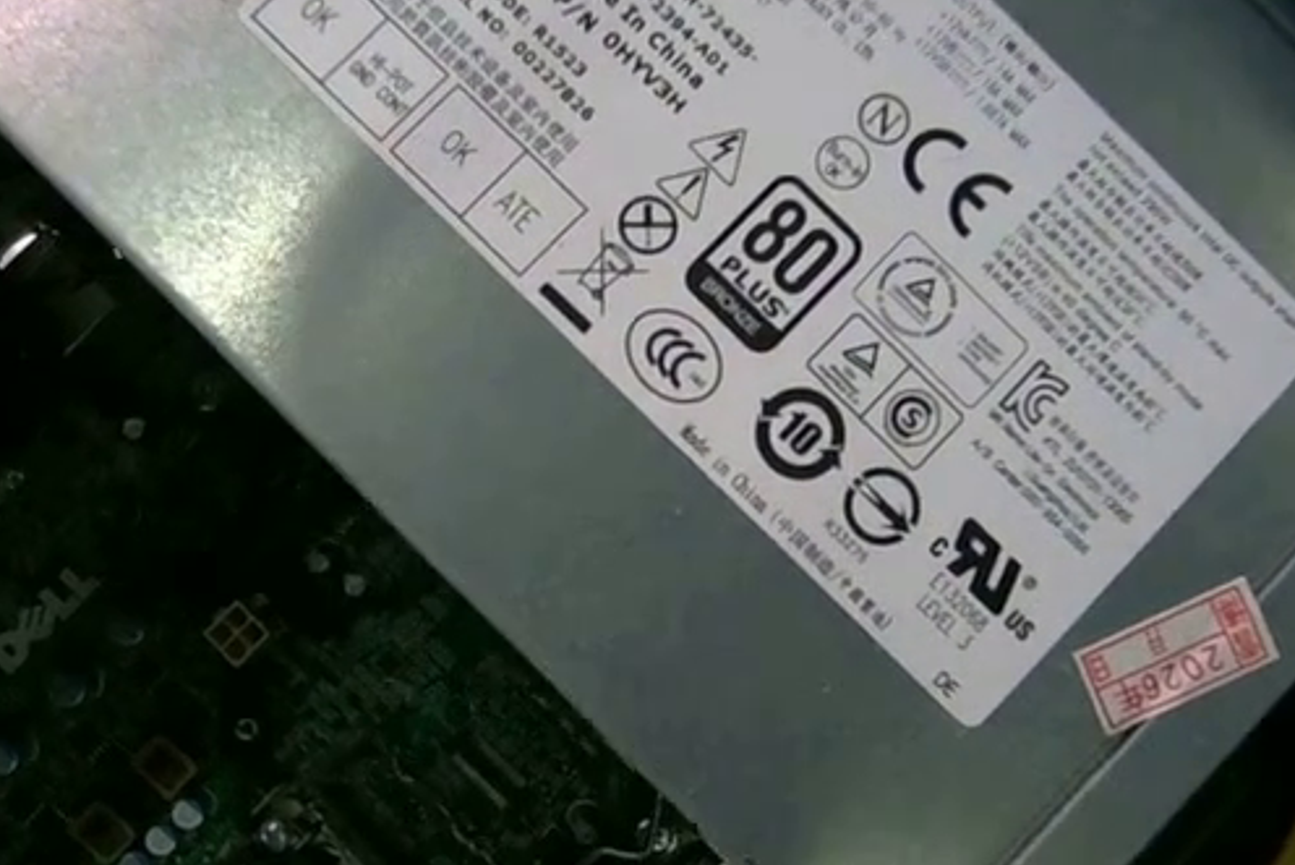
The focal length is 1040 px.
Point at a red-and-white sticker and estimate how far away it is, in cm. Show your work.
Location: (1210, 641)
Opposite edges: (1092, 696), (1263, 617)
Size in the image = √((1263 - 1092)² + (696 - 617)²) = 188 px
Real size ≈ 1.5 cm
Distance from the camera = focal length × real size / size in the image = 1040 × 1.5 / 188 = 8.3 cm
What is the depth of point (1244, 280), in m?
0.080
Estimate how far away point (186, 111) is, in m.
0.077
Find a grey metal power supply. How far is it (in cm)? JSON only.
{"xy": [930, 848], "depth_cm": 7.7}
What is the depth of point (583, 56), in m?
0.078
